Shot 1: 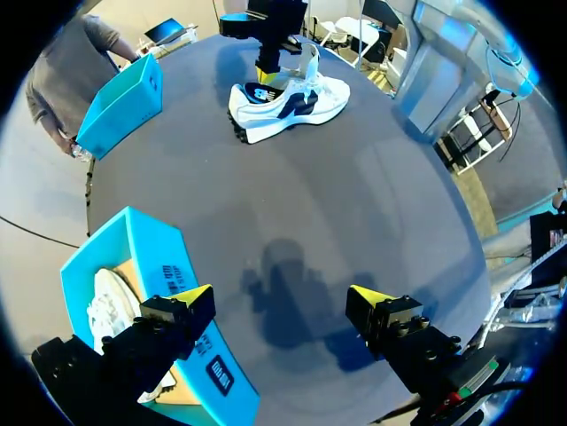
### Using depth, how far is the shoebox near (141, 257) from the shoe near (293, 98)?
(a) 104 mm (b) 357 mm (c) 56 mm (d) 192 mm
(b) 357 mm

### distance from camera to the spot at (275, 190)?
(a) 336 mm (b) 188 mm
(a) 336 mm

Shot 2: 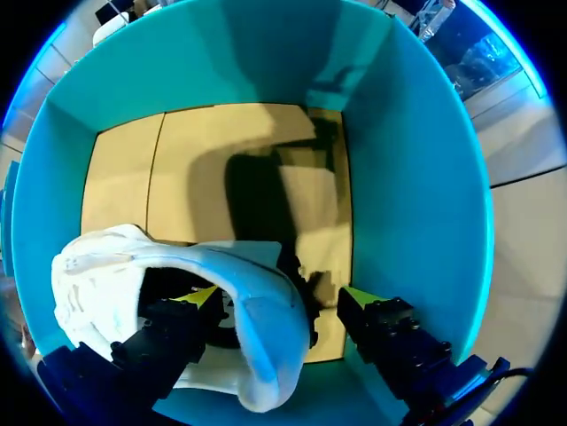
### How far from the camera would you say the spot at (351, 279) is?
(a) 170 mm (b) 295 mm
(a) 170 mm

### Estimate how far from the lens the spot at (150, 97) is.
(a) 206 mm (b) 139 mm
(b) 139 mm

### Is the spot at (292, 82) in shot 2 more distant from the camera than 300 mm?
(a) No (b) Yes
(a) No

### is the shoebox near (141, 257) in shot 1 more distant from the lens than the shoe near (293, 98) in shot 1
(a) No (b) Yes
(a) No

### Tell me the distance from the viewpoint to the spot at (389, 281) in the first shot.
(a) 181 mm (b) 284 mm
(b) 284 mm

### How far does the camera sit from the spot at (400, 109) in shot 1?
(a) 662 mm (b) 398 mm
(b) 398 mm

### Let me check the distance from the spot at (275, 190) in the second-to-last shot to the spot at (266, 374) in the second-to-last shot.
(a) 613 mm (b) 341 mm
(b) 341 mm

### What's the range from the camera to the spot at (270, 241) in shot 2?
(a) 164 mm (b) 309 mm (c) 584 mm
(a) 164 mm

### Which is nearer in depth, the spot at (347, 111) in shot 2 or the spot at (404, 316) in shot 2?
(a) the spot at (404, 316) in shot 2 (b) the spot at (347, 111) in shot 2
(a) the spot at (404, 316) in shot 2

